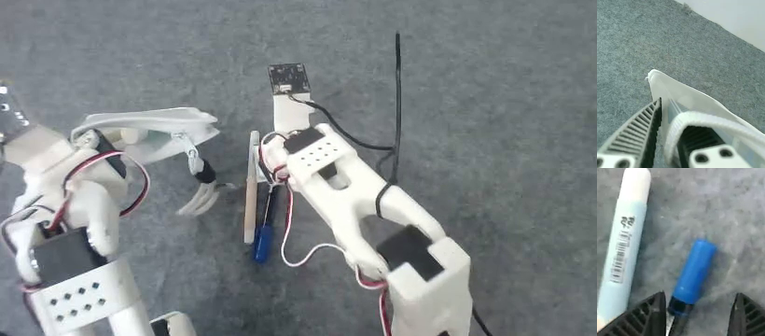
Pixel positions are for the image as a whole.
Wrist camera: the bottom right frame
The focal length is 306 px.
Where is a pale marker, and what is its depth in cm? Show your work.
Pixel: (625, 250)
Edge pixels: (608, 247), (637, 252)
Span in the image = √((637 − 608)² + (252 − 247)²) = 29 px
Real span ≈ 1.2 cm
Distance = focal length × real span ÷ span in the image = 306 × 1.2 ÷ 29 = 12.7 cm
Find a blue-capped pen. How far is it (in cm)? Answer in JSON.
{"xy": [694, 269], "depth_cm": 12.3}
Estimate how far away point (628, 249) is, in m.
0.123
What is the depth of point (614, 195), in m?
0.140
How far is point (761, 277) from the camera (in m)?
0.127
